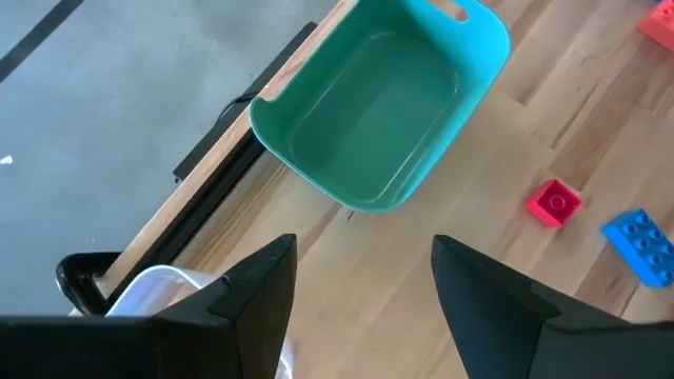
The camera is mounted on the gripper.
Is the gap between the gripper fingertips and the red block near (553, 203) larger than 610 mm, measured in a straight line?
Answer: no
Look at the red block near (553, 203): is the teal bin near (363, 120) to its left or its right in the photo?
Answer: left
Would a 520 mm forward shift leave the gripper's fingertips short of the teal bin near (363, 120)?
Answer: no
